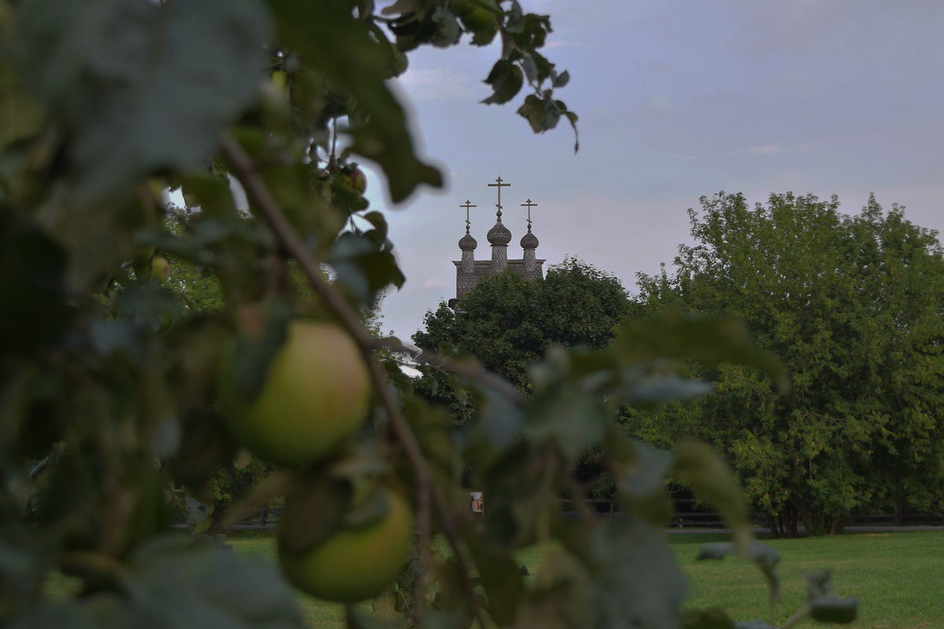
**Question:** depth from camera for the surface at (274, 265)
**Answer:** I'd estimate 72.9 cm.

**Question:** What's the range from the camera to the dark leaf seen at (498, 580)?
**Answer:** 73.9 cm, roughly.

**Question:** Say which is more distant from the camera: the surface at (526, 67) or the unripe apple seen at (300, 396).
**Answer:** The surface at (526, 67), it's more distant.

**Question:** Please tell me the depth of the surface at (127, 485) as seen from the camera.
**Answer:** About 72.3 cm.

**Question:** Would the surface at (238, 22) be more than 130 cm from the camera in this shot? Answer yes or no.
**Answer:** No.

